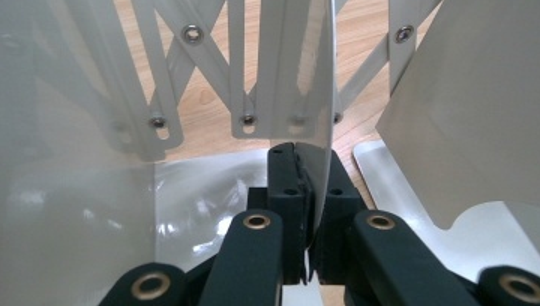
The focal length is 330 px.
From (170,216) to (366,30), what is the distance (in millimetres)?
254

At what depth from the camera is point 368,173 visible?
22.1 cm

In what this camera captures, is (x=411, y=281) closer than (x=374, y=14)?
Yes

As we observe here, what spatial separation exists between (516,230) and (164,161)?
9.03 inches

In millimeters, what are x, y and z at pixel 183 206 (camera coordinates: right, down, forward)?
(-52, 32, 197)

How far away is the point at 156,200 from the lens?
0.647 feet

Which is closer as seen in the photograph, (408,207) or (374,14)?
(408,207)

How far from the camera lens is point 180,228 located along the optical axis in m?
0.188

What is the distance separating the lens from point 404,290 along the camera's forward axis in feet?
0.169

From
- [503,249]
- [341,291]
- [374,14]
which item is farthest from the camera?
[374,14]

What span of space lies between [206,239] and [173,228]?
20 mm

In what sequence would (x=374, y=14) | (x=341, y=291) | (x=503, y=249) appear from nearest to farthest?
(x=341, y=291) → (x=503, y=249) → (x=374, y=14)

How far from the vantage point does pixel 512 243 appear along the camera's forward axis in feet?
0.652

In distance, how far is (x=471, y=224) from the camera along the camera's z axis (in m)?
0.205

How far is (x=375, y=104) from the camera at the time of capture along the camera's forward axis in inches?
10.22

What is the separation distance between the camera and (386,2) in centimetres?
35.3

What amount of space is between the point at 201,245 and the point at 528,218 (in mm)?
204

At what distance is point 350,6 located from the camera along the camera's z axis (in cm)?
34.1

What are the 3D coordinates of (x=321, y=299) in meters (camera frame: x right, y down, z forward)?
(0.027, 0.078, 0.173)

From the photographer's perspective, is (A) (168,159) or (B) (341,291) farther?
(A) (168,159)

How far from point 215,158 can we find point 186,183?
2.6 cm

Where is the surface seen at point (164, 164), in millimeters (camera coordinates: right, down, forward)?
(-69, 7, 213)
